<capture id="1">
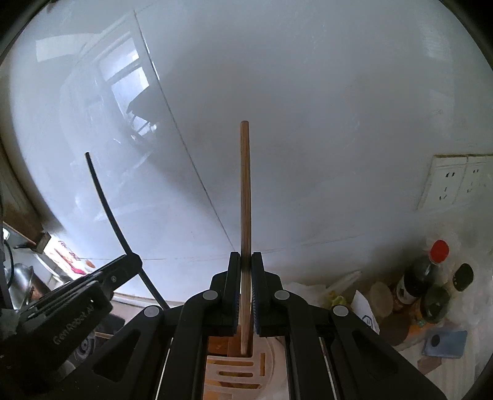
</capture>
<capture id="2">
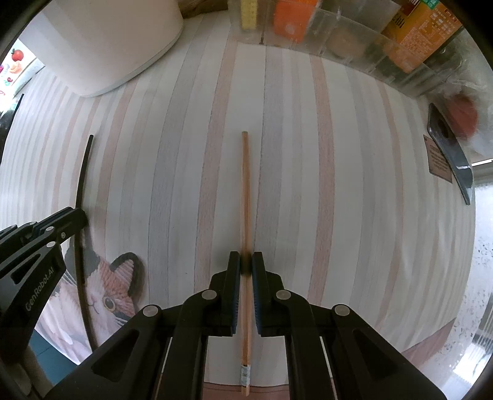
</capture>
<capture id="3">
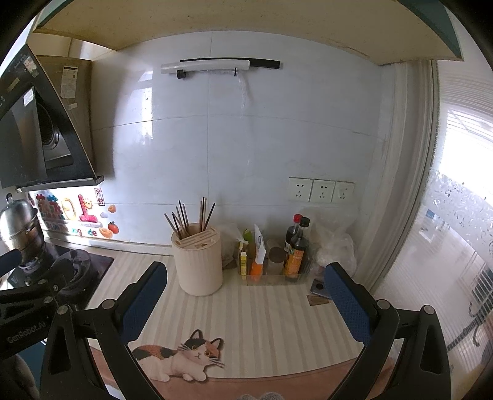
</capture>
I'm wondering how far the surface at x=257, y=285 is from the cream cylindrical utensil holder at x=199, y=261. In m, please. Close to 0.172 m.
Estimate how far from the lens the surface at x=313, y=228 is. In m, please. That's 0.474 m.
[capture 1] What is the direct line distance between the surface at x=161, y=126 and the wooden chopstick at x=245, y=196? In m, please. It's about 0.137 m.
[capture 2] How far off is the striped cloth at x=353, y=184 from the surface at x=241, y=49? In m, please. Best guess: 0.161 m.
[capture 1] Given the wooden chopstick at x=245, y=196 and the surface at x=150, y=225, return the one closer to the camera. The wooden chopstick at x=245, y=196 is nearer.
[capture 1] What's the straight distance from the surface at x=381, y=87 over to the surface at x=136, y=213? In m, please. Roughly 0.363 m in a straight line.
